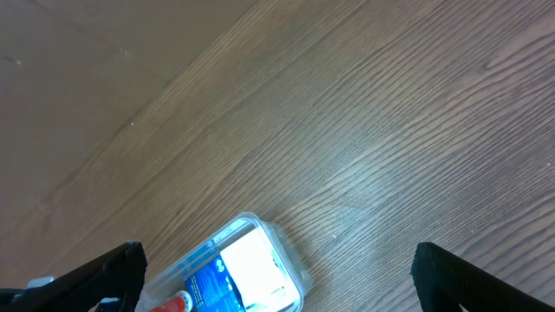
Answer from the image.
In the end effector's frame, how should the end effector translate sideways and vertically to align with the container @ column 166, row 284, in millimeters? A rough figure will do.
171 millimetres left and 296 millimetres down.

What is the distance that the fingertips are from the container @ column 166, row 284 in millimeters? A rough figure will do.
418 millimetres.

